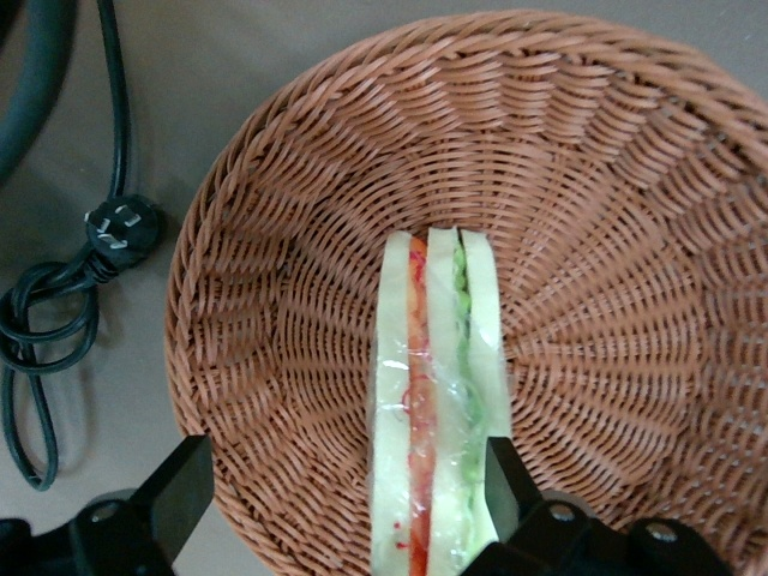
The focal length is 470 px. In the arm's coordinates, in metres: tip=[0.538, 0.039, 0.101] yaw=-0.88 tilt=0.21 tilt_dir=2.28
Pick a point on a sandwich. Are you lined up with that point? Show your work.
Sandwich: pixel (437, 396)
Where the gripper would land: (366, 418)
Gap right in the picture: about 0.029 m
Gap up in the picture: about 0.013 m
Picture right, in the arm's axes = (cos(yaw), sin(yaw)) = (cos(-0.88), sin(-0.88)) = (0.637, -0.771)
Picture up, in the arm's axes = (-sin(yaw), cos(yaw)) = (0.771, 0.637)
Move = gap right * picture right + gap up * picture up = 0.029 * (0.637, -0.771) + 0.013 * (0.771, 0.637) = (0.028, -0.014) m
New position = tip + move = (0.538, 0.039) + (0.028, -0.014) = (0.566, 0.025) m
Length of the move = sqrt(0.028^2 + (-0.014)^2) = 0.031 m
Lined up (within 0.02 m)? 0.031 >= 0.02, so no
